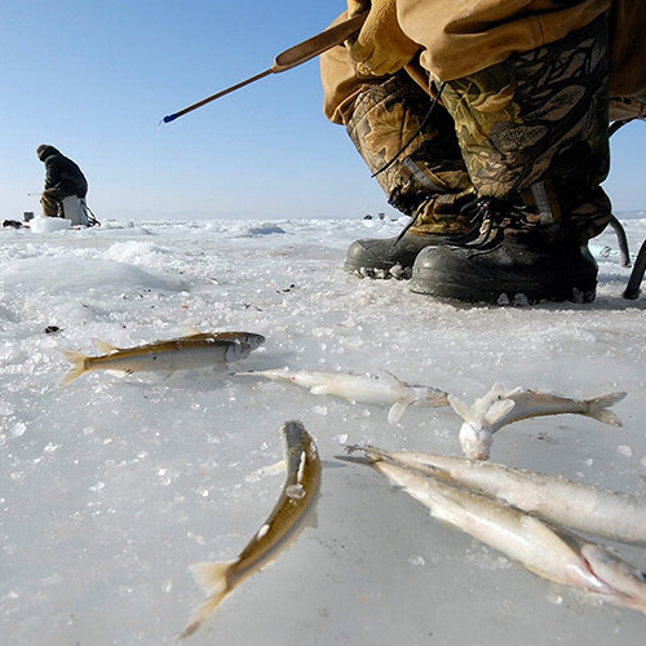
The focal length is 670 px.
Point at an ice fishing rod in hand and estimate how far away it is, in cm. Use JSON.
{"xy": [288, 60], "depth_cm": 103.9}
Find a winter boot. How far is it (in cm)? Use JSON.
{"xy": [530, 176], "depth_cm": 92.5}
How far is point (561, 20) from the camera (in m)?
0.788
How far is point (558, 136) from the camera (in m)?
0.894
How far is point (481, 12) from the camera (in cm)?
78.5
